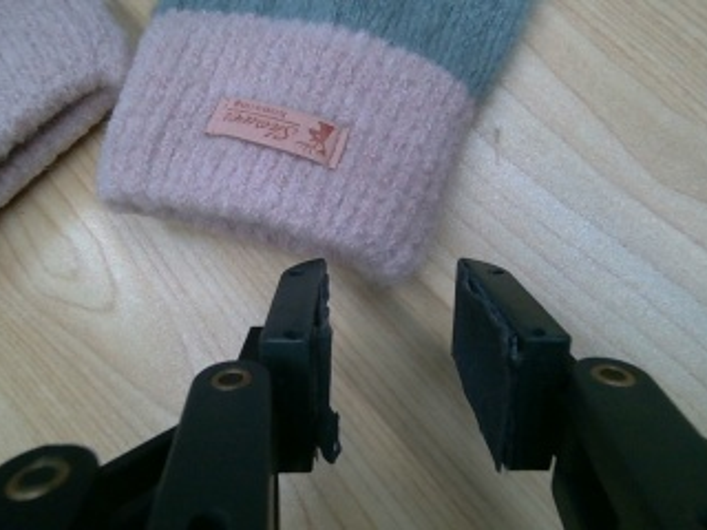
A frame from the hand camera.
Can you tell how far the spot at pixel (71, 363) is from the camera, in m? It's 0.122 m away.
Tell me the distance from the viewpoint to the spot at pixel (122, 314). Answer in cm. Its depth is about 12.3 cm.
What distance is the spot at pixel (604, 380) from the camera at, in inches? 2.6 in from the camera.
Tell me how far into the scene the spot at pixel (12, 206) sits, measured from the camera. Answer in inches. Maybe 5.1 in.
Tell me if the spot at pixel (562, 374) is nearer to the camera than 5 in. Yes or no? yes
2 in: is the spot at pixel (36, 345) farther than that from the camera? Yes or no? yes
